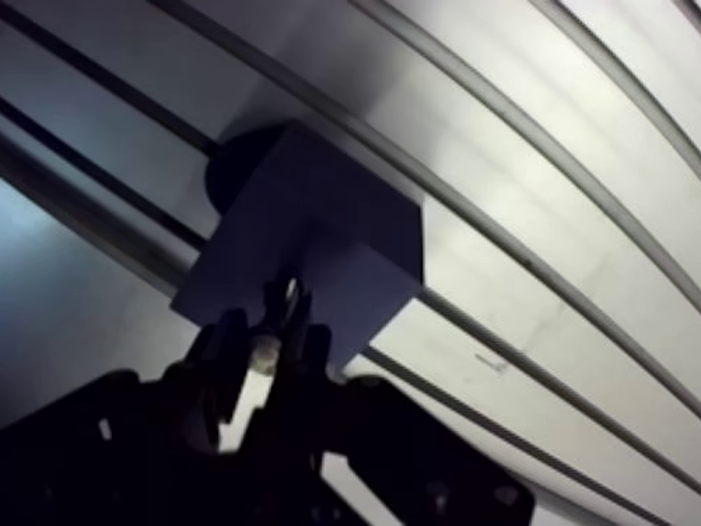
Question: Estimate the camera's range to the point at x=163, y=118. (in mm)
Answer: ~249mm.

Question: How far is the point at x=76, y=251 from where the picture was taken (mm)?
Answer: ~273mm.

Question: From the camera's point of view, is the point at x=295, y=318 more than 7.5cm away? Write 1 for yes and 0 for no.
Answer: 1

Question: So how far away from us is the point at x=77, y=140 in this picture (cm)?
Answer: ~25.2cm.

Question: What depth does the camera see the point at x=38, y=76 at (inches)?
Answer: ~9.3in.

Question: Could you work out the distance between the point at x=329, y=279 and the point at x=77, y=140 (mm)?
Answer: ~164mm.

